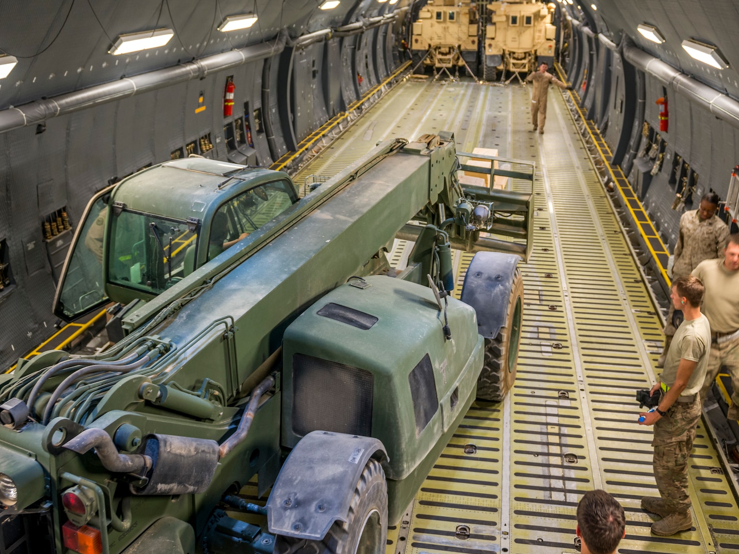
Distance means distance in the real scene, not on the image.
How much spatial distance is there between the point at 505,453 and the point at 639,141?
30.4 ft

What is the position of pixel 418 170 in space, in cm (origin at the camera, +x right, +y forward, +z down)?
(44, 669, -95)

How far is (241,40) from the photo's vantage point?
12390 mm

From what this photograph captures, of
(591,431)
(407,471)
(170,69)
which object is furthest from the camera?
(170,69)

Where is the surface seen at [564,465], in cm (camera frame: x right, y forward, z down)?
(161, 616, 155)

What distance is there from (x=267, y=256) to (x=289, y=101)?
11.2 m

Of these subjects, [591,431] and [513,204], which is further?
[513,204]

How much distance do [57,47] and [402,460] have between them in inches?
213

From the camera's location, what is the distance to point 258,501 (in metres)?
5.39

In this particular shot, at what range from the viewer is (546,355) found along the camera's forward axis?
7.90m

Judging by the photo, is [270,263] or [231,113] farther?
[231,113]

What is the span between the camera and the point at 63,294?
6039 millimetres

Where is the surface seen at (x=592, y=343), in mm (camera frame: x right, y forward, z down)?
(2432, 8129, 720)

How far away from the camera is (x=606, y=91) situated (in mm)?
17373

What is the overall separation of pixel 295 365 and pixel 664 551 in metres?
2.98

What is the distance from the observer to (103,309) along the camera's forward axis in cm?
860

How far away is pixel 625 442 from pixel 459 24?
74.4 feet

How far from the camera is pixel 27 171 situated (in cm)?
802

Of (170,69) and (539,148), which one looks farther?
(539,148)

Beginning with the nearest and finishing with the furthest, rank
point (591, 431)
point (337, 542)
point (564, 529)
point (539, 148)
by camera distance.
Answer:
point (337, 542), point (564, 529), point (591, 431), point (539, 148)

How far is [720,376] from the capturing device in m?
7.36

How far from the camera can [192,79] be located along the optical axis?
11197 mm

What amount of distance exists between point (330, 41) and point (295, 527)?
16.6 metres
